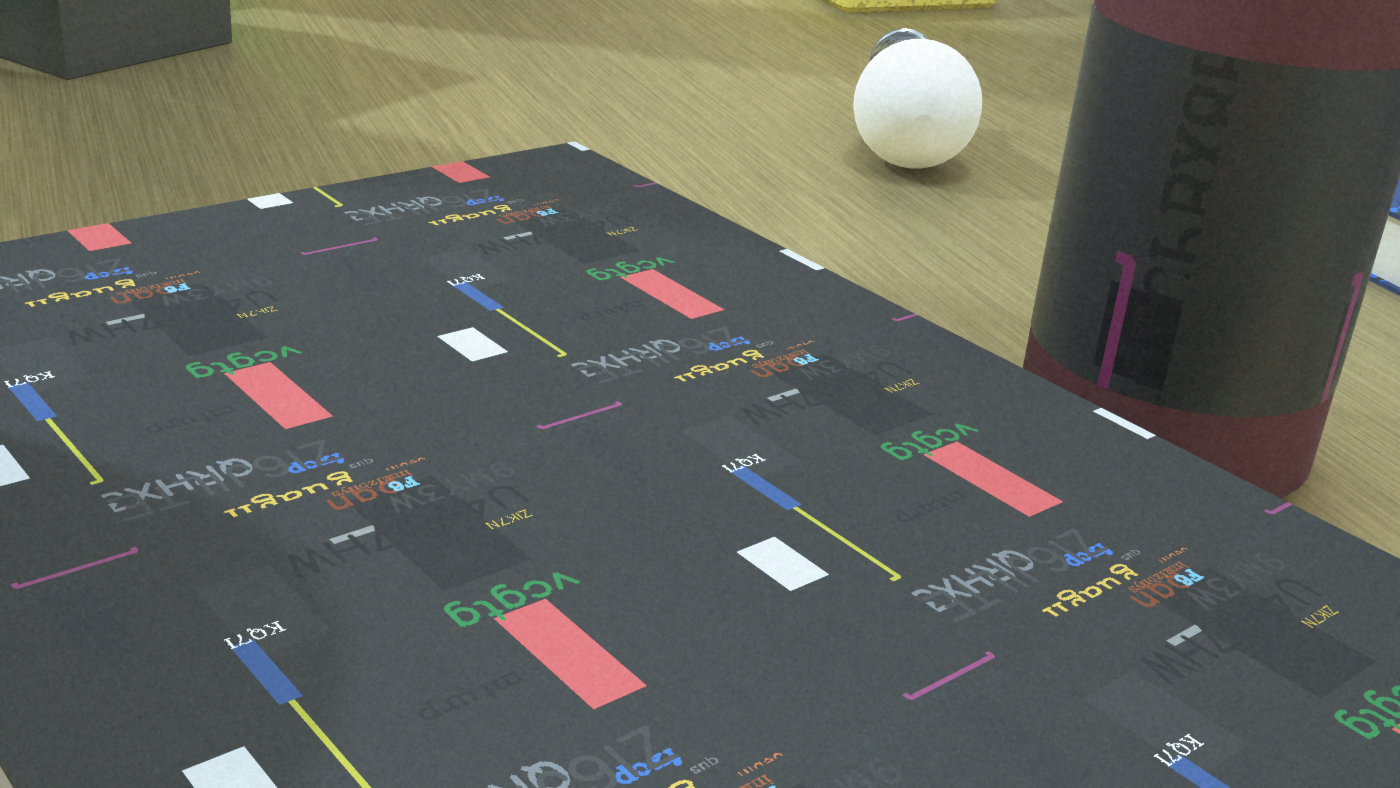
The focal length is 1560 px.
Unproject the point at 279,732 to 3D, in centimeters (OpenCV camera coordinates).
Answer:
(-3.7, 3.0, 13.9)

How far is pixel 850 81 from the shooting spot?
412 mm

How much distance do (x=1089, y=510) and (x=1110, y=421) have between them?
0.97 inches

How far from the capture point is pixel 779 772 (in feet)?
0.46

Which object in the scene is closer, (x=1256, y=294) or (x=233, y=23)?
(x=1256, y=294)

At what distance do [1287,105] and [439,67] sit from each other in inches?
9.62

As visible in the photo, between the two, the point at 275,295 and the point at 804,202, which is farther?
the point at 804,202

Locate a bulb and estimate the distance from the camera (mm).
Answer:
(916, 100), 335 mm

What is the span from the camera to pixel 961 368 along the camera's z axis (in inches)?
8.49

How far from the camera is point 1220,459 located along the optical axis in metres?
0.22

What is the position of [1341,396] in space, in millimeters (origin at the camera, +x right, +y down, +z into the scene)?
(109, 0, 264)

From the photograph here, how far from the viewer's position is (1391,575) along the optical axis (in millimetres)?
177

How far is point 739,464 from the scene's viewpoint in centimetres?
18.7

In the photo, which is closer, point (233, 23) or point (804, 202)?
point (804, 202)

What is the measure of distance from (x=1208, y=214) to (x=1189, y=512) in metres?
0.04

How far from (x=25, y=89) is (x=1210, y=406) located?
0.27 metres

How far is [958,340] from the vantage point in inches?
8.81

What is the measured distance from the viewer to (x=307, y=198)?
25.3 cm
